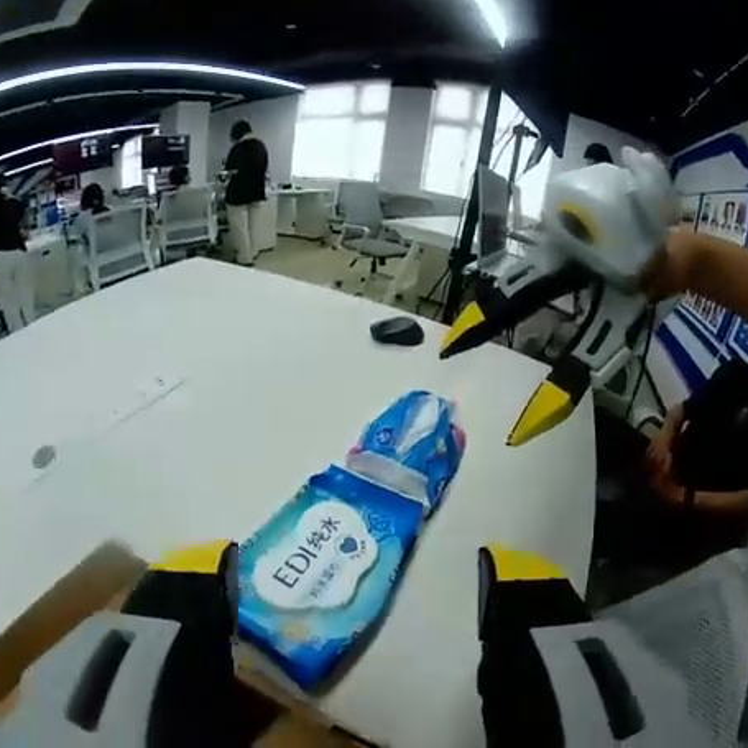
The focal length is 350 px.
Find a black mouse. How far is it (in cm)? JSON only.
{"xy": [397, 331], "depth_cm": 61.3}
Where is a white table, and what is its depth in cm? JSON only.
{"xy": [147, 370], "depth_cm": 47.2}
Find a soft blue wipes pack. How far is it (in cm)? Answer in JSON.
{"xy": [324, 564], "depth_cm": 23.7}
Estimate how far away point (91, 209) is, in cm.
159.5
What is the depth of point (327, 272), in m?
3.264
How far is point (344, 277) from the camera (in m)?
3.175
